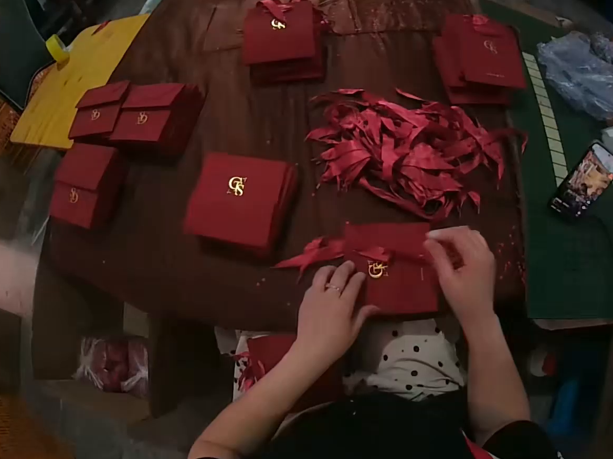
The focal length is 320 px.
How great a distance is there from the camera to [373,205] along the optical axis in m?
0.509

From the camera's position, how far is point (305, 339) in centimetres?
39.9

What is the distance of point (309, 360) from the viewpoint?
0.379m

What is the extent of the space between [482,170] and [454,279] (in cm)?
25.3

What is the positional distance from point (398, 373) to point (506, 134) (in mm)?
488

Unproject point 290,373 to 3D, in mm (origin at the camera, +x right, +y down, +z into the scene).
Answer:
(-23, 182, 379)

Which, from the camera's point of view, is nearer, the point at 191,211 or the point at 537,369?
the point at 191,211

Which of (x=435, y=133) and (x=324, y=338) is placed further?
(x=435, y=133)

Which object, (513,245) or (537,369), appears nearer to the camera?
(513,245)

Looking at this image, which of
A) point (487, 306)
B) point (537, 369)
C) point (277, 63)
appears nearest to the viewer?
point (487, 306)

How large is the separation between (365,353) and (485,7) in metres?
0.985

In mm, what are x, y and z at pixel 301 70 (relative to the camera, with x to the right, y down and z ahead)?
(-14, -325, 606)

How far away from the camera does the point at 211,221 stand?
49.5 cm

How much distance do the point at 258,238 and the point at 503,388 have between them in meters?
0.415

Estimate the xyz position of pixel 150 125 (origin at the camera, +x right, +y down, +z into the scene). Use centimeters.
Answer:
(-30.3, -19.4, 54.4)

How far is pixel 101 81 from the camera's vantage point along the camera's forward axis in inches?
28.97

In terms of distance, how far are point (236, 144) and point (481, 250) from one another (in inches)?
17.90

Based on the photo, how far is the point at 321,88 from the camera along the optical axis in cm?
60.0

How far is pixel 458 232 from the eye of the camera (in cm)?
36.6

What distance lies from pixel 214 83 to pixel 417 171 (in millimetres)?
460

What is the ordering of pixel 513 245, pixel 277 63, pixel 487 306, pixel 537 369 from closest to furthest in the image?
pixel 487 306, pixel 513 245, pixel 277 63, pixel 537 369

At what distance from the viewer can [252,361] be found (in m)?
0.512

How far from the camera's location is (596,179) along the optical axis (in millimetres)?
359
